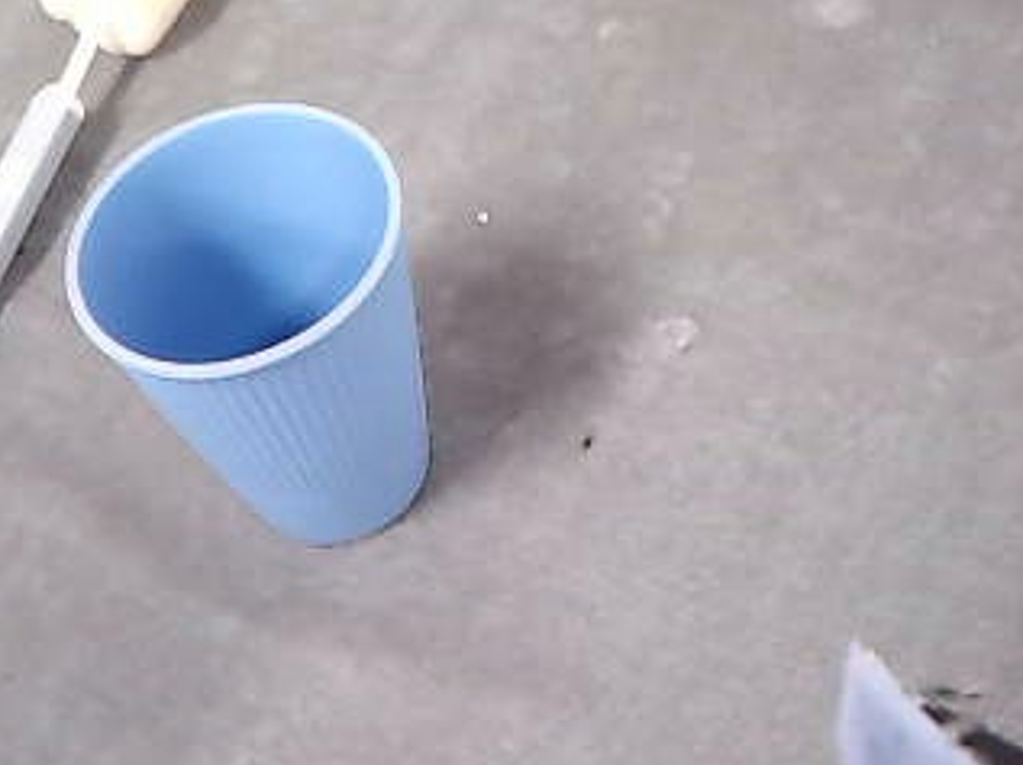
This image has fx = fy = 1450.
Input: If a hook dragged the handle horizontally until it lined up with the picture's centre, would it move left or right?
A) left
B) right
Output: B
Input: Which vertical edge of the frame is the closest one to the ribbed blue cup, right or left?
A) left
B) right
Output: A
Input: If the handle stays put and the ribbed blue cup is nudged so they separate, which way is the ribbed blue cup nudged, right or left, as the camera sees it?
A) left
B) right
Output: B
